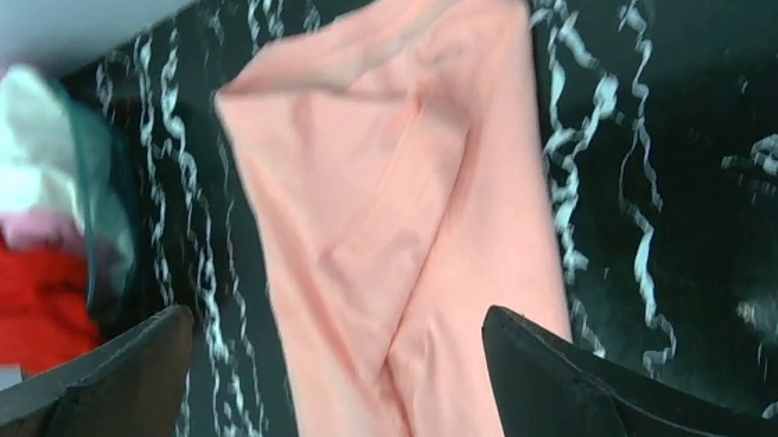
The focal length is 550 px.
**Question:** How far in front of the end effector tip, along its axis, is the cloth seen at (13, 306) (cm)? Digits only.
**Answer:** 18.8

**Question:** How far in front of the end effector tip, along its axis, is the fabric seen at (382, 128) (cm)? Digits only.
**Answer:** 22.5

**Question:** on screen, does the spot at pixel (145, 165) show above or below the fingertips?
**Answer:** above

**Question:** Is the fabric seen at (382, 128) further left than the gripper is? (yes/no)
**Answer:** no

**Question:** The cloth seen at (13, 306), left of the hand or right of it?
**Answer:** left

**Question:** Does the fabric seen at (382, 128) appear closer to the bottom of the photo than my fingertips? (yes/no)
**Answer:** no

